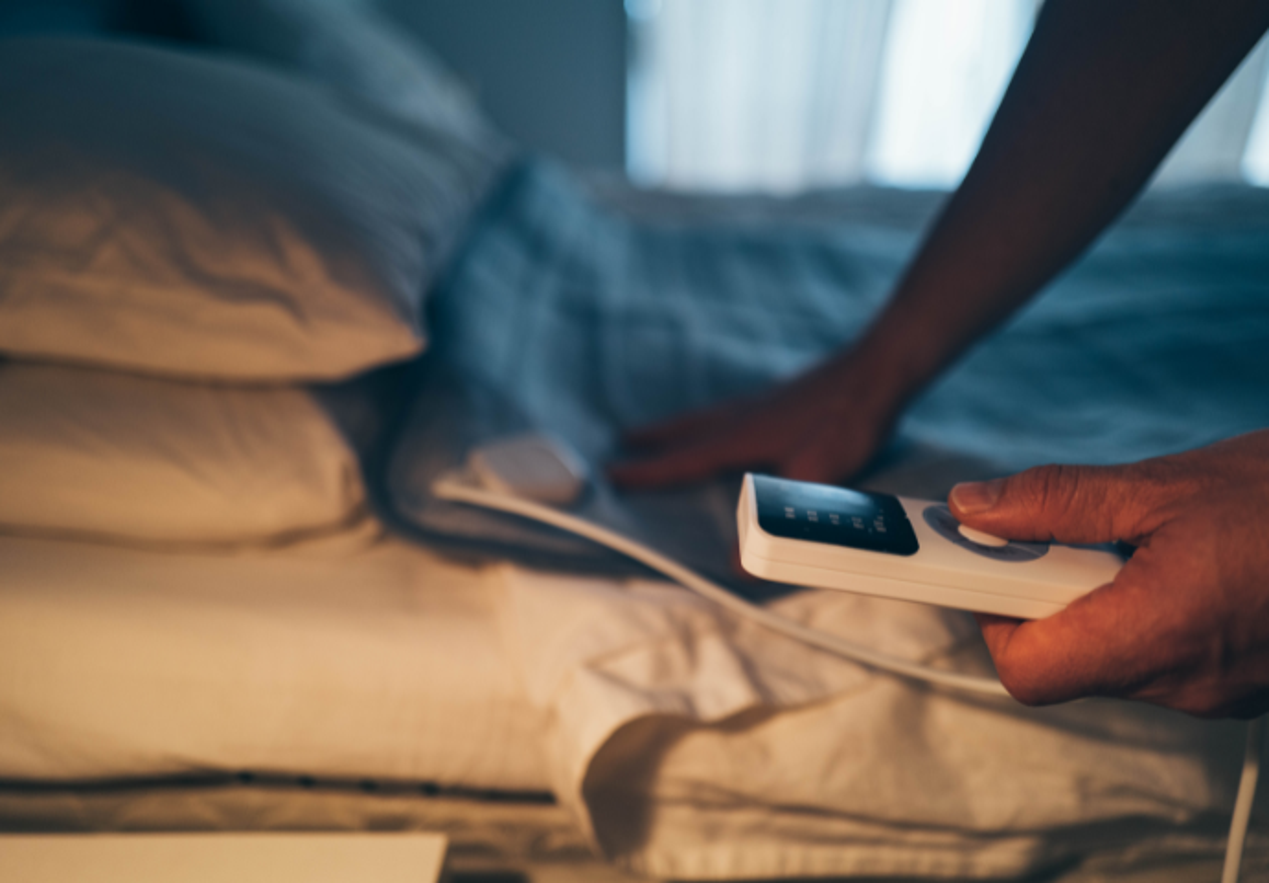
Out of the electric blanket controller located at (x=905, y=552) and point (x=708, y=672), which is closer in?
The electric blanket controller located at (x=905, y=552)
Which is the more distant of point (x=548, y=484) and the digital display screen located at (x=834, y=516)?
Point (x=548, y=484)
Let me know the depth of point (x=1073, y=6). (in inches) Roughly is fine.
Approx. 12 inches
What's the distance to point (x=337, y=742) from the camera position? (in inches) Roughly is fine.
Approx. 12 inches
